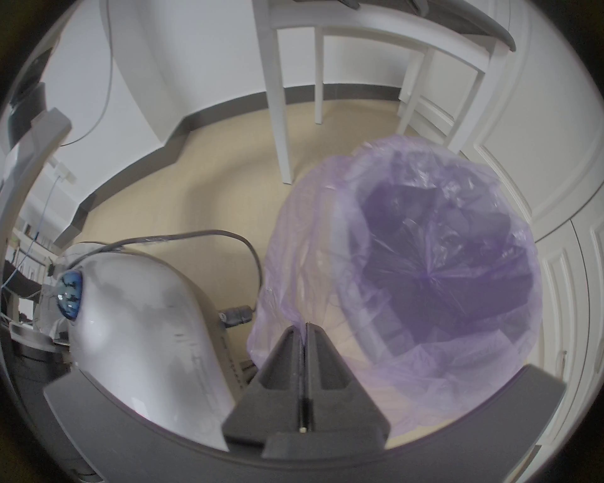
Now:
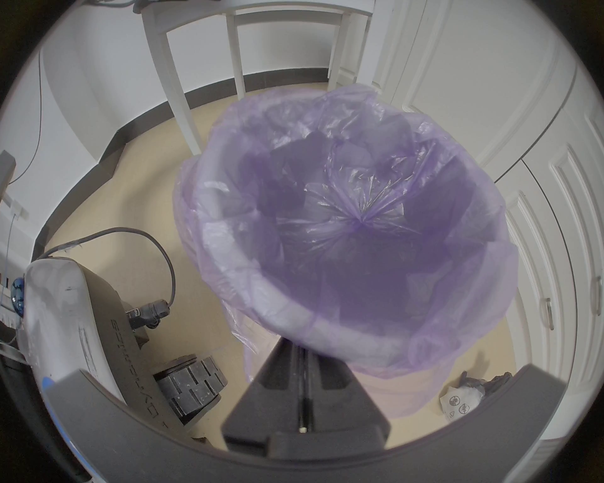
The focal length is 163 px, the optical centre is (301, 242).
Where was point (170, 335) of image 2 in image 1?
[233, 335]
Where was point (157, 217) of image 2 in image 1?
[230, 213]
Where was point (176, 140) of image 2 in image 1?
[249, 138]
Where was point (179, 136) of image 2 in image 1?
[251, 135]
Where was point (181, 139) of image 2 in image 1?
[253, 137]
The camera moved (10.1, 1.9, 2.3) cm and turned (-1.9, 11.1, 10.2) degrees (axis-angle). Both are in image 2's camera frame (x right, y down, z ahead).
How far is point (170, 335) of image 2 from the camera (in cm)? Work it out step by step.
In image 1: (233, 335)
Lens distortion: too large to triangulate
Depth by eye ≈ 23.4 cm
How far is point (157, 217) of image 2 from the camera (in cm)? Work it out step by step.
In image 1: (230, 213)
Lens distortion: too large to triangulate
Depth by eye ≈ 33.1 cm
